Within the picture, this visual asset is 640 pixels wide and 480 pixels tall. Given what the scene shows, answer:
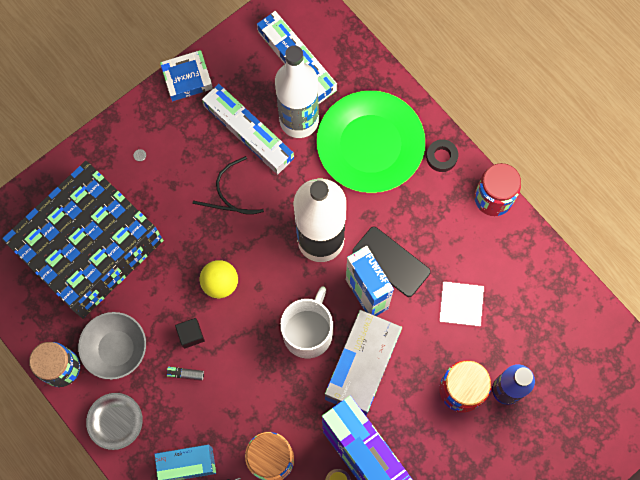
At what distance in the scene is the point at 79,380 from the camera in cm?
196.0

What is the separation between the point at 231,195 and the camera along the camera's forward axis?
2.05 meters

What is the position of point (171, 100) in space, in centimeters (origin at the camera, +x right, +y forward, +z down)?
(-29.0, 210.0, -27.2)

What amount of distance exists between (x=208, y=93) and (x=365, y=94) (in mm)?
302

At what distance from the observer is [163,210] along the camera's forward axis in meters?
2.04

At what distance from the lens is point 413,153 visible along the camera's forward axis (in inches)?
80.84

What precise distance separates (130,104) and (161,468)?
0.71m

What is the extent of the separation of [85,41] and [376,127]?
3.922 feet

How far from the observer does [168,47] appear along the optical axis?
2941 millimetres

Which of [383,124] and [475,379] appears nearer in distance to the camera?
[475,379]

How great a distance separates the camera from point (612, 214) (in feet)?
9.21

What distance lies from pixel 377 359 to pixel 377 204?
0.32 metres

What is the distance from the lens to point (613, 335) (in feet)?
6.47

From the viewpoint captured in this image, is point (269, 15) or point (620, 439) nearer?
point (620, 439)

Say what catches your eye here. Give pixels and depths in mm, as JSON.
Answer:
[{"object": "box", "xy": [285, 38], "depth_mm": 2091}]

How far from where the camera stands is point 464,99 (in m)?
2.90

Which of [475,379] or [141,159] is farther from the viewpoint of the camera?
[141,159]

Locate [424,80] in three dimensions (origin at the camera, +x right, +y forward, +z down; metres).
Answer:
(0.282, 2.910, -0.431)
